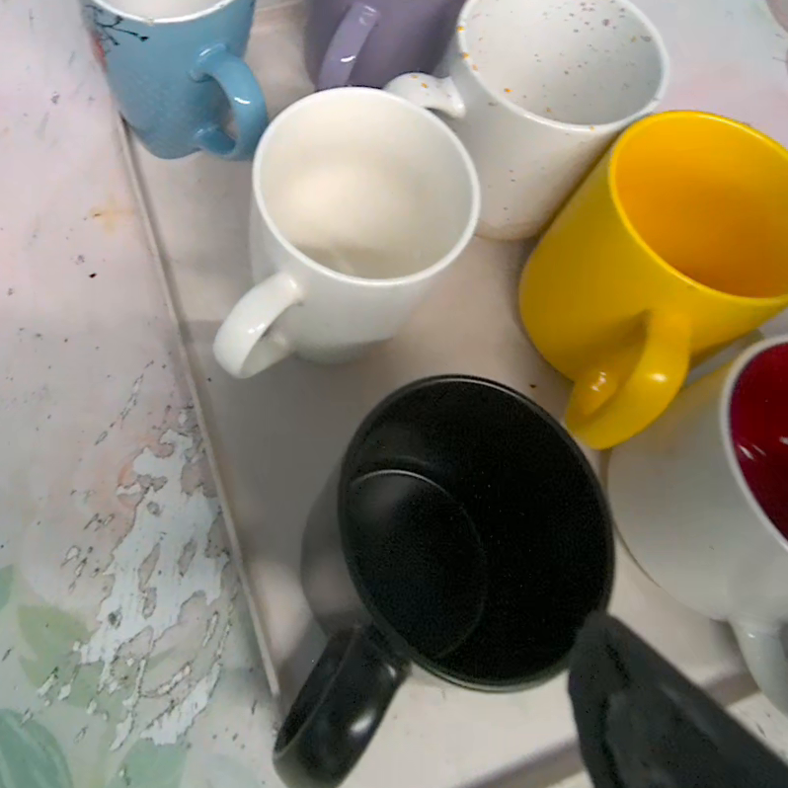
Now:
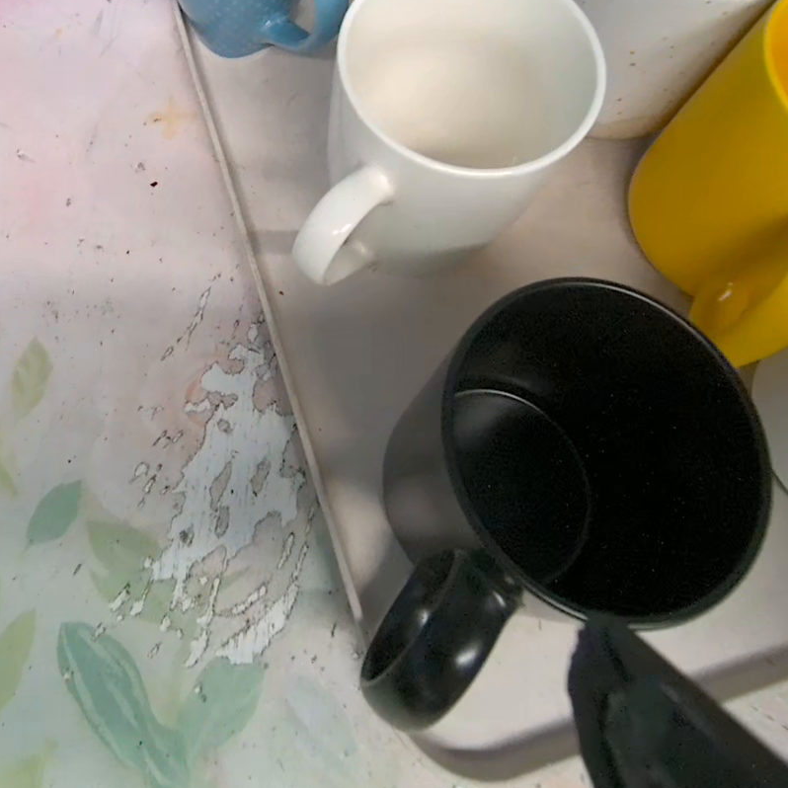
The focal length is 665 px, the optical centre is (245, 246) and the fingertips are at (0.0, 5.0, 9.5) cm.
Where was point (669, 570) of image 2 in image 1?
[540, 639]
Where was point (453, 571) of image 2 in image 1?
[351, 645]
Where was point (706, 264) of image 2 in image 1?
[581, 354]
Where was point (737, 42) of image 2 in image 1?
[593, 167]
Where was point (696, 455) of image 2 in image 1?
[561, 532]
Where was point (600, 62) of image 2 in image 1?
[475, 187]
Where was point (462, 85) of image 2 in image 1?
[362, 202]
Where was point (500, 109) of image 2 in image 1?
[395, 223]
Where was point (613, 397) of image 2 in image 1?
[498, 478]
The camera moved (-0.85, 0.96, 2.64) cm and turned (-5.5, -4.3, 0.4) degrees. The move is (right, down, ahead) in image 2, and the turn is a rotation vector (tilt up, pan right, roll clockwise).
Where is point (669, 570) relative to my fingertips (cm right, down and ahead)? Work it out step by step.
In image 1: (540, 639)
Lens distortion: small
Without the rotation = (540, 639) rotated by (5.5, 4.3, -0.4) degrees = (588, 567)
Shift in x = 588 - 669 = -81 px
Pixels from centre = 588 - 245 = 343 px
Depth = (focal length * move right - pixels from centre * move ahead) / shift = (665 * (-0.85) - 343 * 2.64) / (-81) = (-565.25 - 905.52) / (-81) = -1470.77 / (-81) = 18.2 cm
Right of the camera: about 11.7 cm
Down from the camera: about 8.2 cm
Offset = (right, down, depth) - fingertips = (11.7, 8.2, 18.2) - (0.0, 5.0, 9.5) = (11.7, 3.2, 8.7) cm
If I closed now, would that point be between the fingertips? no
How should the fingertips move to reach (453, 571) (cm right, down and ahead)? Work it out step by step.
In image 1: (351, 645)
Lens distortion: small
Without the rotation = (351, 645) rotated by (5.5, 4.3, -0.4) degrees = (399, 567)
Shift in x = 399 - 453 = -54 px
Pixels from centre = 399 - 245 = 154 px
Depth = (focal length * move right - pixels from centre * move ahead) / shift = (665 * (-0.85) - 154 * 2.64) / (-54) = (-565.25 - 406.56) / (-54) = -971.81 / (-54) = 18.0 cm
Right of the camera: about 5.6 cm
Down from the camera: about 8.2 cm
Offset = (right, down, depth) - fingertips = (5.6, 8.2, 18.0) - (0.0, 5.0, 9.5) = (5.6, 3.2, 8.5) cm
If I closed now, would that point be between the fingertips? no
